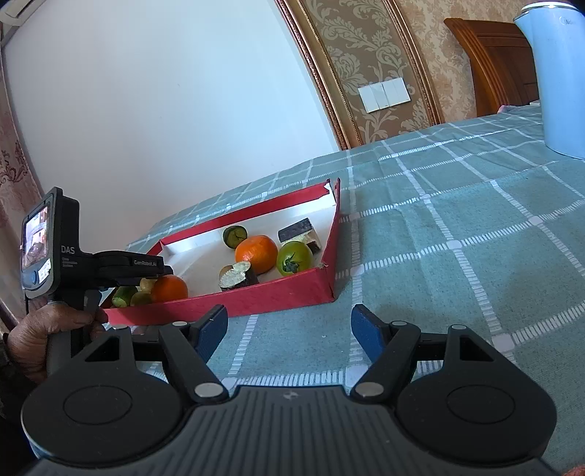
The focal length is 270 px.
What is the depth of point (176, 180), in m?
0.909
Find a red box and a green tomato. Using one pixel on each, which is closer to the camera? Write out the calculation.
Red box: pixel (311, 286), depth: about 19.8 cm
Green tomato: pixel (295, 256), depth: about 23.1 cm
Comparison: 19.8 < 23.1
Closer to the camera: red box
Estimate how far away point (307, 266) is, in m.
0.233
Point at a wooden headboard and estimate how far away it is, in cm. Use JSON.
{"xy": [494, 86], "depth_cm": 64.8}
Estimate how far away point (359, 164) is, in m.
0.476
